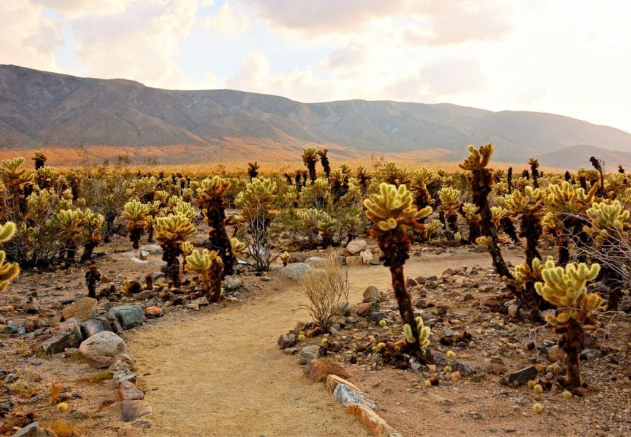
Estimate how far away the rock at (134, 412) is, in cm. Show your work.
Endpoints: (121, 410), (151, 410)
Real size: about 35.2 cm
Size in pixels = 151 - 121 = 30 px
Focal length: about 430 px
Depth = focal length * real size / size in pixels = 430 * 35.2 / 30 = 504.5 cm
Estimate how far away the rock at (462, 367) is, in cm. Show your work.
Endpoints: (450, 363), (476, 373)
Real size: about 36.6 cm
Size in pixels = sqrt((476 - 450)^2 + (373 - 363)^2) = 28 px
Depth = focal length * real size / size in pixels = 430 * 36.6 / 28 = 562.1 cm
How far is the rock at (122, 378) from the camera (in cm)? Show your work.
Endpoints: (113, 380), (135, 375)
Real size: about 30.3 cm
Size in pixels = sqrt((135 - 113)^2 + (380 - 375)^2) = 23 px
Depth = focal length * real size / size in pixels = 430 * 30.3 / 23 = 566.5 cm
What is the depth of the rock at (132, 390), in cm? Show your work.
Endpoints: (117, 393), (144, 393)
Real size: about 32.4 cm
Size in pixels = 144 - 117 = 27 px
Depth = focal length * real size / size in pixels = 430 * 32.4 / 27 = 516.0 cm
